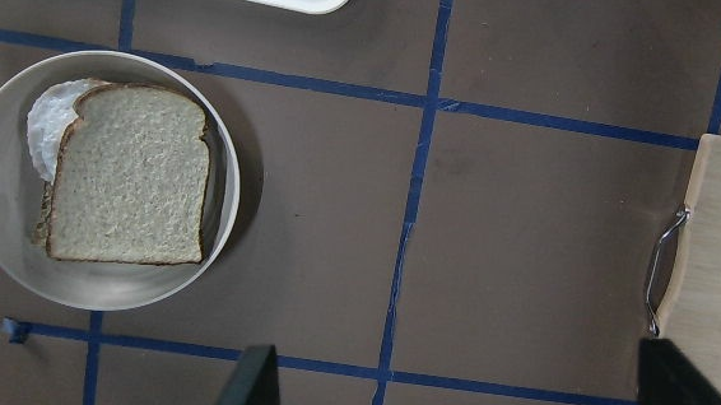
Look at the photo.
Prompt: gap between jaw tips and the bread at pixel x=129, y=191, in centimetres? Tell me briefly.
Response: Straight-line range from the fingertips to the bread at pixel x=129, y=191: 36.9cm.

